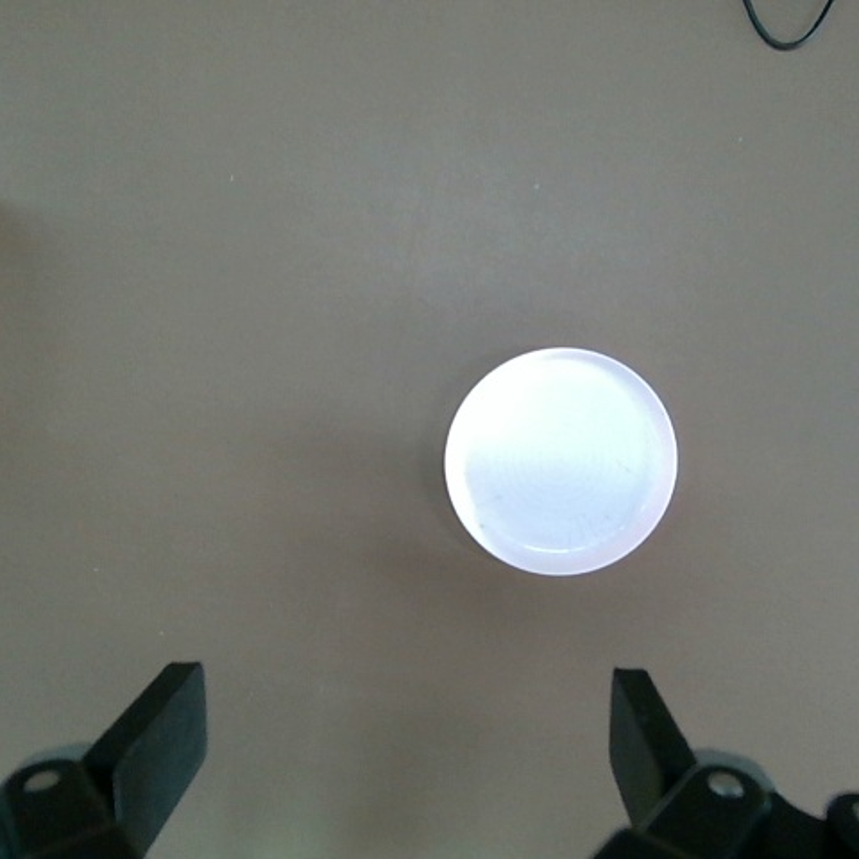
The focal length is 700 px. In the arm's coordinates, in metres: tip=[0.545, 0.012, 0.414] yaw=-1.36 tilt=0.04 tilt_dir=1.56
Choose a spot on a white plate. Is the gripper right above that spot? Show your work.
White plate: pixel (561, 457)
Spot straight below the gripper: (461, 454)
Error right in the image: about 0.080 m
Error up in the image: about -0.005 m
Image right, in the arm's axes = (cos(yaw), sin(yaw)) = (cos(-1.36), sin(-1.36)) = (0.209, -0.978)
Image up, in the arm's axes = (-sin(yaw), cos(yaw)) = (0.978, 0.209)
Move = error right * image right + error up * image up = 0.080 * (0.209, -0.978) + (-0.005) * (0.978, 0.209) = (0.012, -0.079) m
New position = tip + move = (0.545, 0.012) + (0.012, -0.079) = (0.557, -0.067) m
Distance to move = sqrt(0.012^2 + (-0.079)^2) = 0.080 m
Lined up (within 0.02 m)? 0.080 >= 0.02, so no
